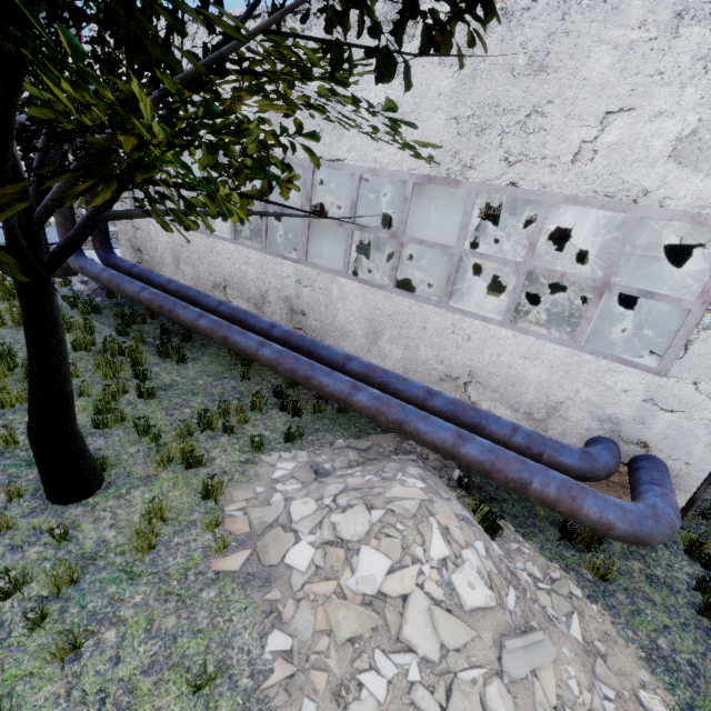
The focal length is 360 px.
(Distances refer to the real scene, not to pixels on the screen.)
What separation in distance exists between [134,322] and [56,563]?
25.8 ft

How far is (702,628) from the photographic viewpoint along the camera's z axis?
198 inches

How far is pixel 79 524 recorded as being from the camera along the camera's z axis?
506 cm

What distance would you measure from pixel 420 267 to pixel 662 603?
7.86 meters

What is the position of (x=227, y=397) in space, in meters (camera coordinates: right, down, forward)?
(-2.99, 0.97, 8.28)

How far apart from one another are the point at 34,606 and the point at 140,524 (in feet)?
4.02

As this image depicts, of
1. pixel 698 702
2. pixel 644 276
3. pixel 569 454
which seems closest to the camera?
pixel 698 702

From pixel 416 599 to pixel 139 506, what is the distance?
4.27 meters

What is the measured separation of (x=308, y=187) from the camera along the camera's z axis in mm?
8609

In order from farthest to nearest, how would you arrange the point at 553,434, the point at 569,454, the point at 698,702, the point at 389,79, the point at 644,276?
the point at 644,276 → the point at 553,434 → the point at 569,454 → the point at 698,702 → the point at 389,79

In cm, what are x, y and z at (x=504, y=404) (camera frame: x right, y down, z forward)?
(318, 105, 757)

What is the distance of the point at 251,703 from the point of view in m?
3.65

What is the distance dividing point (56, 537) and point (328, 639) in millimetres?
3783

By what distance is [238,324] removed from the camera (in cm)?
964

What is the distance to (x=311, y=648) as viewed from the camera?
3.96m

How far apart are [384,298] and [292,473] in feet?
14.4

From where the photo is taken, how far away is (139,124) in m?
2.26

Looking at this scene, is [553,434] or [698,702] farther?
[553,434]

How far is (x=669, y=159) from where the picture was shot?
16.9 feet

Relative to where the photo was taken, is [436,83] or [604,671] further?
[436,83]

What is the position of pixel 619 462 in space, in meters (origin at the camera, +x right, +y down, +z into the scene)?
(4.67, 1.90, 6.29)

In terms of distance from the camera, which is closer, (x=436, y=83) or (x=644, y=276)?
(x=436, y=83)

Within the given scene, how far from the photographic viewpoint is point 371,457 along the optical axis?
7145 millimetres
